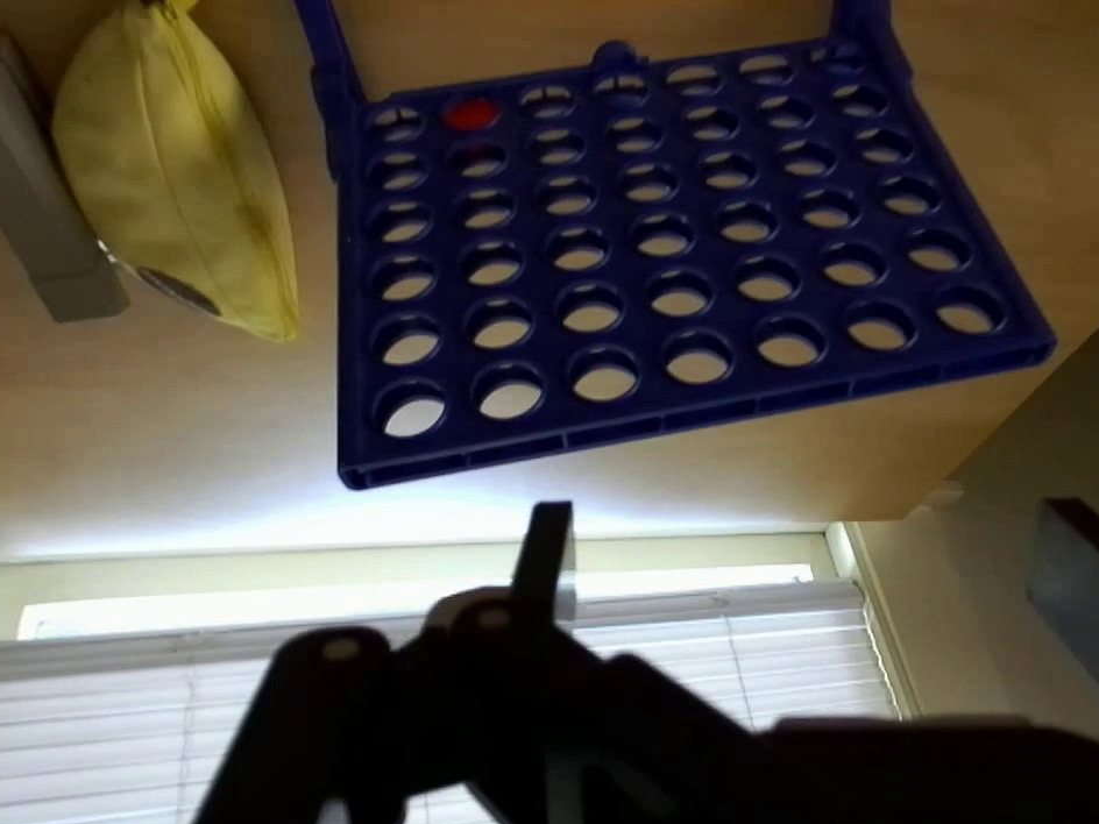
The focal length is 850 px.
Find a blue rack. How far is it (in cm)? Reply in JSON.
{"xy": [699, 203], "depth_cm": 34.9}
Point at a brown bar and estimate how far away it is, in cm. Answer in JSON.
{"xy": [28, 193], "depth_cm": 41.2}
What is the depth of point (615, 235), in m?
0.34
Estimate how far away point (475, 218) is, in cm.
36.3
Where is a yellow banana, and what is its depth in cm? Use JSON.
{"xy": [177, 176], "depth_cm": 41.6}
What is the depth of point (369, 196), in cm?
36.3
